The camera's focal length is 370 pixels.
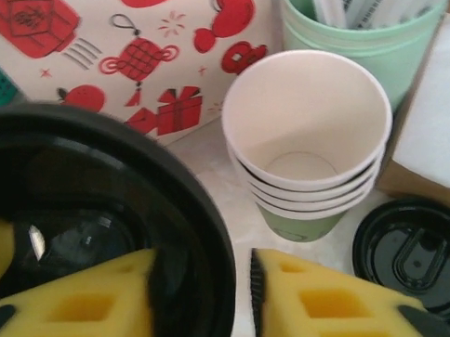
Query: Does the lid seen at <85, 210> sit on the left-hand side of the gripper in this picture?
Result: Yes.
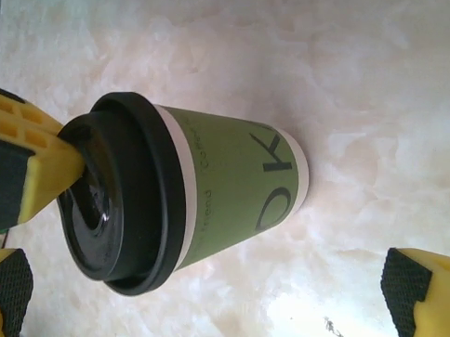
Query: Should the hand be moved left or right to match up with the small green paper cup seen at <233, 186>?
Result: right
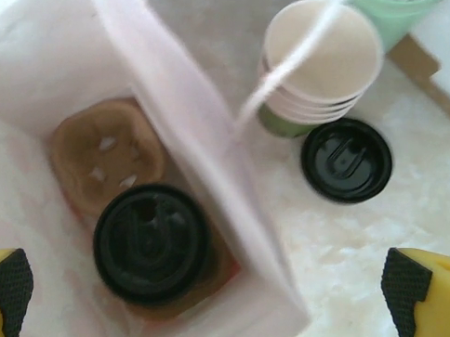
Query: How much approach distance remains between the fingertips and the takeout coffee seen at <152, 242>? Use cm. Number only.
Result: 13.1
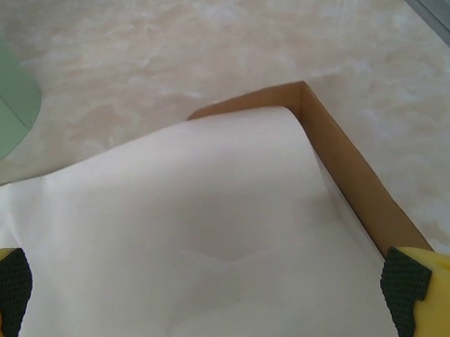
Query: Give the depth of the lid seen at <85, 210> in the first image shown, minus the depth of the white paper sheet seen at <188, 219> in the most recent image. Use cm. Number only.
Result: -6.4
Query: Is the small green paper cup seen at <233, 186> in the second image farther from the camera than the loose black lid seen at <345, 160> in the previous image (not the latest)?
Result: No.
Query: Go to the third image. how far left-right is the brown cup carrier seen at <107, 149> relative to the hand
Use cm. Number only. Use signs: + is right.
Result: -10.7
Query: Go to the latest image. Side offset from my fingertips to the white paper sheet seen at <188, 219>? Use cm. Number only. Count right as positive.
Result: -0.8
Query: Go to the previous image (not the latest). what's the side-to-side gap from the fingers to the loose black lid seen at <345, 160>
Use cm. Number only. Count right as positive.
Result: +14.8
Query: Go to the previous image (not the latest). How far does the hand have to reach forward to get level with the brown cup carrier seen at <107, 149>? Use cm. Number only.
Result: 28.3
